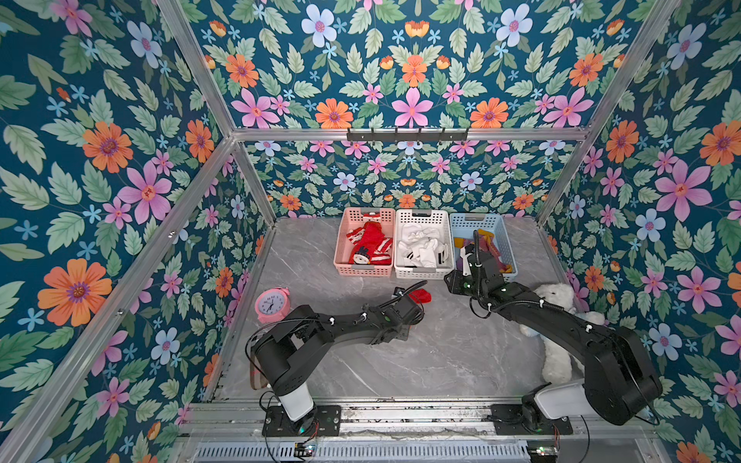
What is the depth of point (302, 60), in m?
0.79
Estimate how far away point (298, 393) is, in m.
0.56
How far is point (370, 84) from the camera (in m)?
0.83
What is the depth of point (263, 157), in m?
1.03
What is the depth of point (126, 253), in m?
0.60
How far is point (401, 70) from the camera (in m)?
0.81
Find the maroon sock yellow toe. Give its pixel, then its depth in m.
(486, 238), 1.072 m
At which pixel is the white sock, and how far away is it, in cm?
(421, 246), 105.1 cm
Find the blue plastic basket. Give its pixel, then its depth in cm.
(494, 239), 115.1 cm
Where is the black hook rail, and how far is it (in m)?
(444, 135), 0.919 m
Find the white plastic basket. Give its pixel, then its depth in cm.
(423, 239), 108.9 cm
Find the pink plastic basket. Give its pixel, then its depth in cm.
(364, 247), 106.0 cm
